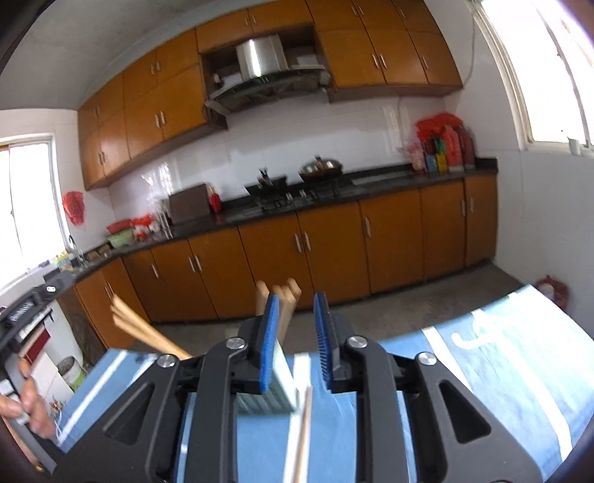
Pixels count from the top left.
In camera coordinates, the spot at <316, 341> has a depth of 128cm.
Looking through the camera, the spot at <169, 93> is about 130cm away.
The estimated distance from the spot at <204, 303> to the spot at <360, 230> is 123cm.
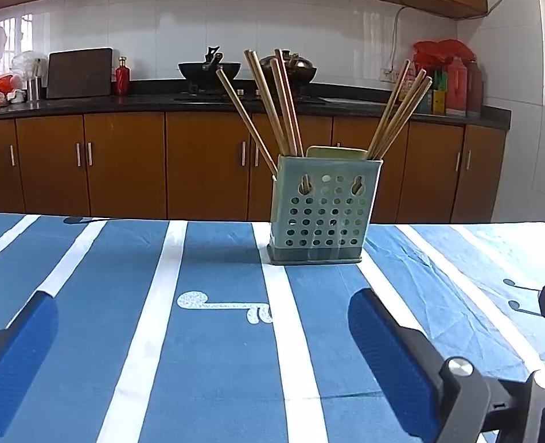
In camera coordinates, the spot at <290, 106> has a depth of 36cm.
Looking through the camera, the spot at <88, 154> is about 142cm away.
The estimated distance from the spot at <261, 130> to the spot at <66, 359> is 139cm.
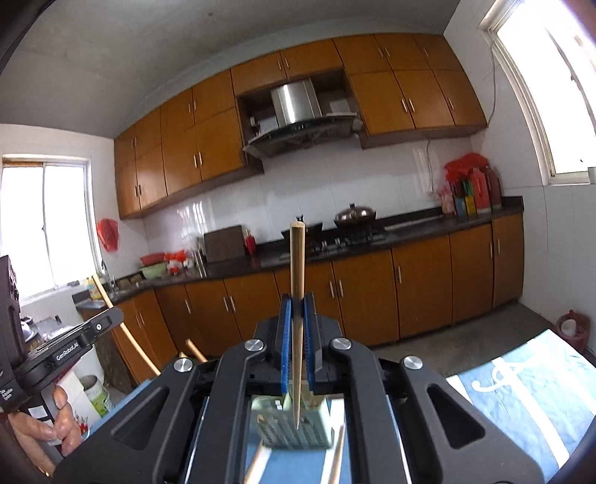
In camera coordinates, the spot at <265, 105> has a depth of 183cm.
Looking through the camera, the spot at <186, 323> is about 168cm away.
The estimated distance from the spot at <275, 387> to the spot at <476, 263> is 168cm.
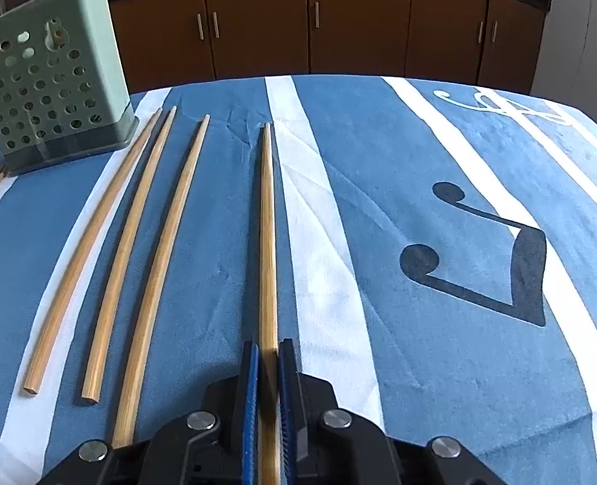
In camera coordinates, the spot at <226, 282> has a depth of 16cm.
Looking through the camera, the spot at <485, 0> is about 108cm away.
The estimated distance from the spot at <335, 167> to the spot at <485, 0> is 154cm.
